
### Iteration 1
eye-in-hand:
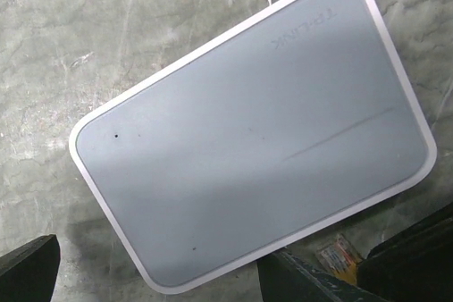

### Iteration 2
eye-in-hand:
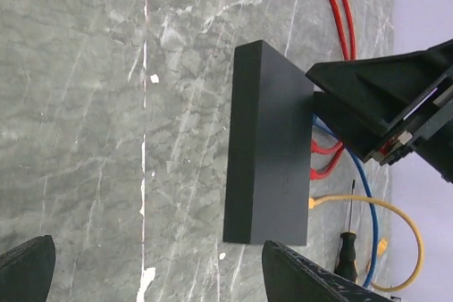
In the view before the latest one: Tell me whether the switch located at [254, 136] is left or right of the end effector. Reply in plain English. Right.
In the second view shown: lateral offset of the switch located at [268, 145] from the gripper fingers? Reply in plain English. 80 millimetres right or so.
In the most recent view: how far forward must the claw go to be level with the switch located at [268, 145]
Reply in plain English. 146 millimetres ahead.
